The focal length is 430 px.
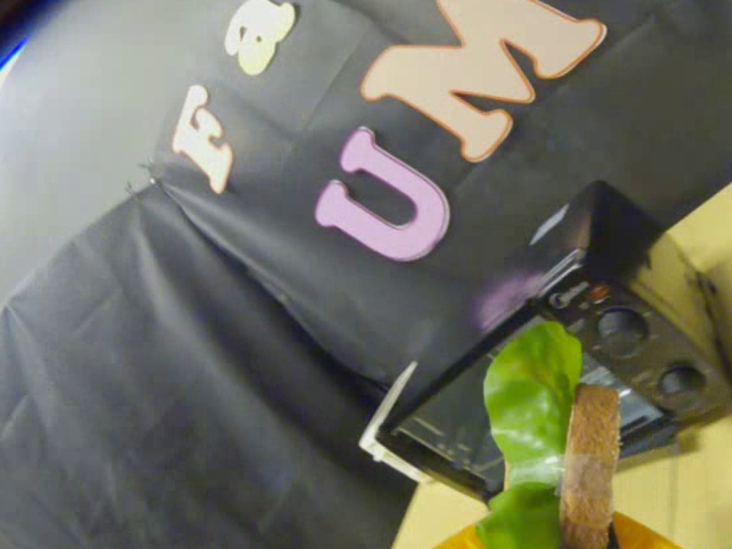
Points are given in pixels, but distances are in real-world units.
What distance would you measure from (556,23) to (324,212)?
2.195 feet

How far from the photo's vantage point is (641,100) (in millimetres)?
539

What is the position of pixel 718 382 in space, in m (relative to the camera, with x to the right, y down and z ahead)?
(0.248, 0.085, 0.226)

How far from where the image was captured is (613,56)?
527 millimetres

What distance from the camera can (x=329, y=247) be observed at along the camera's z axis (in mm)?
1077

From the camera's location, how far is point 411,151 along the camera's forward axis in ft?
2.670

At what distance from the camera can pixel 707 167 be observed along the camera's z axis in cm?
52.4

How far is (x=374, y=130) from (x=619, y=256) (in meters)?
0.668

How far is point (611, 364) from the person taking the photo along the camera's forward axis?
263 millimetres

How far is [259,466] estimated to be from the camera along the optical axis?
964 mm

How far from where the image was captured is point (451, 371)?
1.185 ft

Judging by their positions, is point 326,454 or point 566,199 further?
point 326,454

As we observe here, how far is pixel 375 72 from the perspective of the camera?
76.1 centimetres

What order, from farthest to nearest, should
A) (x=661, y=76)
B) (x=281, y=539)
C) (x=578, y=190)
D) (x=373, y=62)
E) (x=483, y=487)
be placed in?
(x=281, y=539) > (x=373, y=62) > (x=578, y=190) > (x=661, y=76) > (x=483, y=487)

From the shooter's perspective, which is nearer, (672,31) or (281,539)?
(672,31)

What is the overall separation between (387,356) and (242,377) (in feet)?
1.331

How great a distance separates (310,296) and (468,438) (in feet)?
2.612

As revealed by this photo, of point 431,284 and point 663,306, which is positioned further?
point 431,284

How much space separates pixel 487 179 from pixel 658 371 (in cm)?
58.2

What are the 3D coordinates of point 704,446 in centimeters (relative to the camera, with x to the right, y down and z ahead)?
(26.4, 15.8, 24.3)

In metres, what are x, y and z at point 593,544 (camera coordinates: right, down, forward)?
(0.050, 0.078, 0.077)

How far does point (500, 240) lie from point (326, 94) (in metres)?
0.516

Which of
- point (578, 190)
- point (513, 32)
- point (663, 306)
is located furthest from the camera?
point (578, 190)
